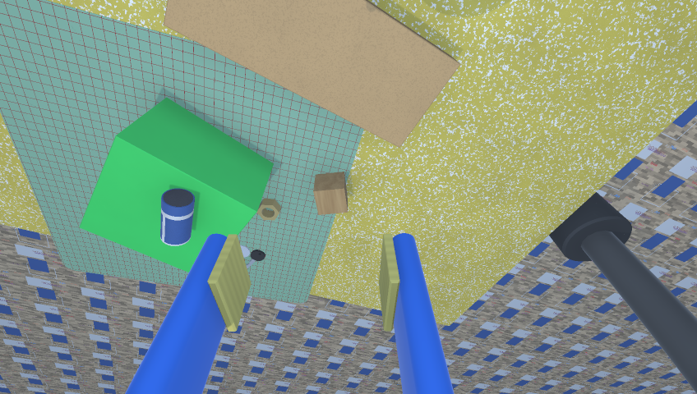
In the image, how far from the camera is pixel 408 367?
0.061 metres

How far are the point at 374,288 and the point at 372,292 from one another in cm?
1.2

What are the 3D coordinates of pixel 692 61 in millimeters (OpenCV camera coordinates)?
(346, -137, 310)

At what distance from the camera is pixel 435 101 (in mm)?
330

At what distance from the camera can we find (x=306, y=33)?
25.8cm

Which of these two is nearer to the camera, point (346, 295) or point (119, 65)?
point (119, 65)

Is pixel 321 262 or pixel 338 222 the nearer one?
pixel 338 222

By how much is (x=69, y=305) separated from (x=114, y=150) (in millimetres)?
1944

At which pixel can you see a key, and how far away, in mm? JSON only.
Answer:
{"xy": [256, 257], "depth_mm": 468}

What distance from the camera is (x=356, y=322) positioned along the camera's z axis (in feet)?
5.729

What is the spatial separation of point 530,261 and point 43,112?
1679 millimetres

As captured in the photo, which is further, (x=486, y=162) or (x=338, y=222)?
(x=338, y=222)

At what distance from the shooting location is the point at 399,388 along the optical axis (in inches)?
90.14

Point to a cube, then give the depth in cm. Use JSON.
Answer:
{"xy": [330, 193], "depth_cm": 35.7}

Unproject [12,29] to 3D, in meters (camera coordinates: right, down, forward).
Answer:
(-0.309, -0.154, 0.283)

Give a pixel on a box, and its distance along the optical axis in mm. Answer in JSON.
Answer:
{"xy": [326, 55], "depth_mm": 269}

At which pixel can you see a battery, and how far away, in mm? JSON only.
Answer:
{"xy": [177, 217], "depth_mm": 268}

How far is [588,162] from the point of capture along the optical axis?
38.0 cm

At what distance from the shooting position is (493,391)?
2351 millimetres

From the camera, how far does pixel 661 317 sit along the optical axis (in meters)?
0.319

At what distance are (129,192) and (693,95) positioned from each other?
58.3cm

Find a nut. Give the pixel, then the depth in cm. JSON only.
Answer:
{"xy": [271, 205], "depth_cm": 39.5}
